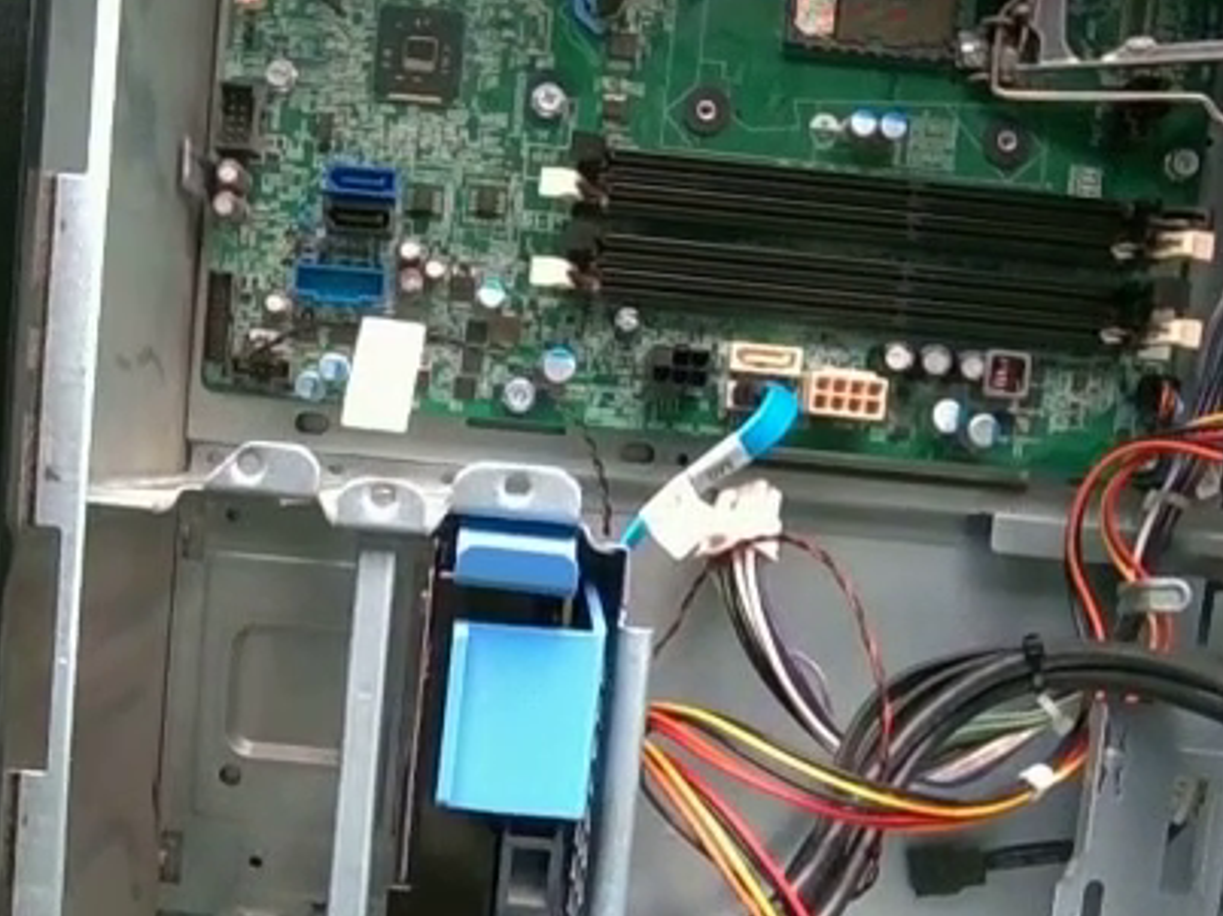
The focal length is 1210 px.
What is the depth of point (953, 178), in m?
0.29
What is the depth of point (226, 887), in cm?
32.3
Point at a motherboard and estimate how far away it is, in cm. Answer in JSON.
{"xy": [622, 98], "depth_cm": 29.0}
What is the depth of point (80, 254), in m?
0.15
